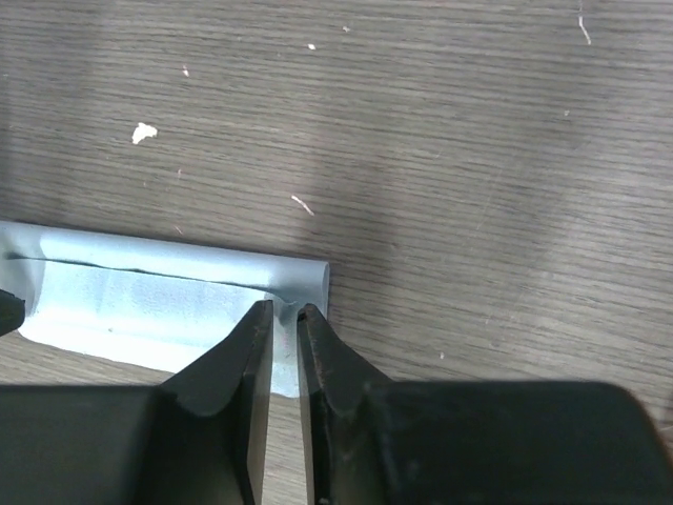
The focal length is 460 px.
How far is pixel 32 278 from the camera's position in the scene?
17.0 centimetres

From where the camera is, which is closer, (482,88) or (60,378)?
(482,88)

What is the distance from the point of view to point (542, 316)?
0.152 metres

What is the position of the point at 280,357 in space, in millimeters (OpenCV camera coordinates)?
(-21, 38, 163)

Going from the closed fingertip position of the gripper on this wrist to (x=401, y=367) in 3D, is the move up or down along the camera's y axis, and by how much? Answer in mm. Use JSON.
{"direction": "down", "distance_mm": 21}

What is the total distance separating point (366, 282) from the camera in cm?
15.8

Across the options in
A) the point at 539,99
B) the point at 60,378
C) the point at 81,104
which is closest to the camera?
the point at 539,99

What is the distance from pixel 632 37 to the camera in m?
0.133

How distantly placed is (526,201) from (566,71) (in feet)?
0.125

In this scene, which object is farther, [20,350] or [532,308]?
[20,350]

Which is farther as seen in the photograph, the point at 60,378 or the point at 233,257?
the point at 60,378

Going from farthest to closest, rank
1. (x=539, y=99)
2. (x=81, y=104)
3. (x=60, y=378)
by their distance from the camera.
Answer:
(x=60, y=378) > (x=81, y=104) > (x=539, y=99)

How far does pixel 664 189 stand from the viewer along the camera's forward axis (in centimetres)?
13.9

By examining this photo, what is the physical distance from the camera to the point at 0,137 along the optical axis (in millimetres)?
170

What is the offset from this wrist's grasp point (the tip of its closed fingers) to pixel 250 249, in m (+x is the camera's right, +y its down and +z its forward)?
(-0.013, -0.021, 0.015)

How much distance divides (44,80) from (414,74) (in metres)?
0.136

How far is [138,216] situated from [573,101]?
0.150 meters

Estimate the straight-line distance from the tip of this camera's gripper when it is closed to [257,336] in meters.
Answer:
0.037

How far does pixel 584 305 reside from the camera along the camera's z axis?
149 millimetres

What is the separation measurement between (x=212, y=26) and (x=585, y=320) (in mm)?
153

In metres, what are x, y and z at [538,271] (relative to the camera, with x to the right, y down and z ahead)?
(0.063, 0.006, 0.149)

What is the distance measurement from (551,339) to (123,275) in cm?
15.1

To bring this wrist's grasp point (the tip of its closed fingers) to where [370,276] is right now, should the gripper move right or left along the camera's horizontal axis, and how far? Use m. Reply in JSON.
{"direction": "right", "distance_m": 0.029}

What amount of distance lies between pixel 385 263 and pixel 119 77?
11.6 cm

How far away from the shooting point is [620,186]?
0.141 metres

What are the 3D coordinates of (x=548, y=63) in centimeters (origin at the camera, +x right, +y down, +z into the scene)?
(6.0, -5.4, 13.7)

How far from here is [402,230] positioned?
0.153 metres
